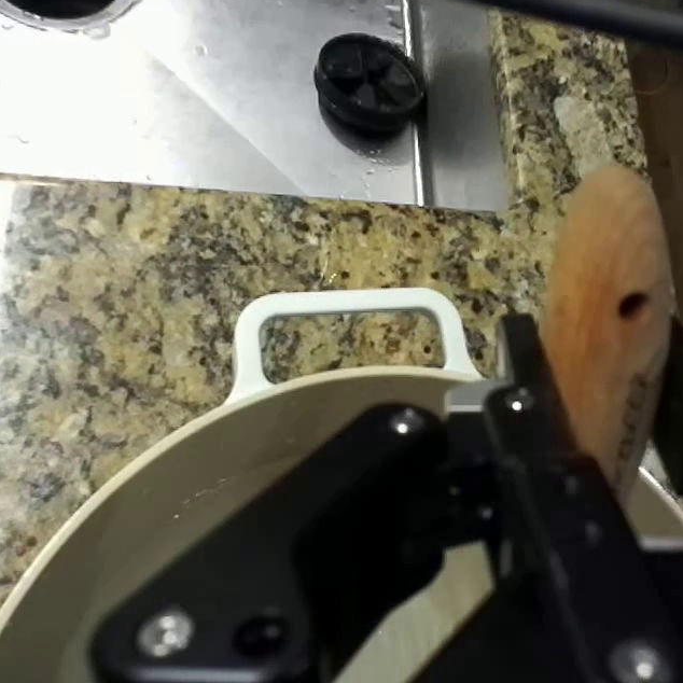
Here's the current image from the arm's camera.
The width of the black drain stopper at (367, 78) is 0.085 m.
